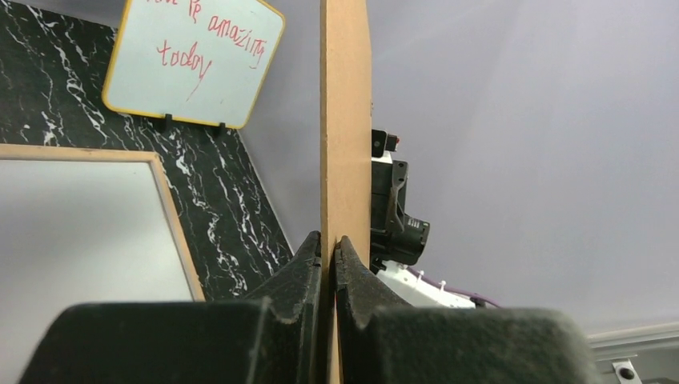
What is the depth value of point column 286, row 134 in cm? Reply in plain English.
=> The distance between the lens and point column 286, row 134 is 90.6cm.
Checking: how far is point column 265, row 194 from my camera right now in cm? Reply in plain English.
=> The photo places point column 265, row 194 at a depth of 91.5cm.
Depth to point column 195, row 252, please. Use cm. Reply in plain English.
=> Looking through the camera, point column 195, row 252 is about 64.1cm away.
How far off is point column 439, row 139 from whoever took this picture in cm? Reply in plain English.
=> In camera coordinates, point column 439, row 139 has a depth of 78.4cm.
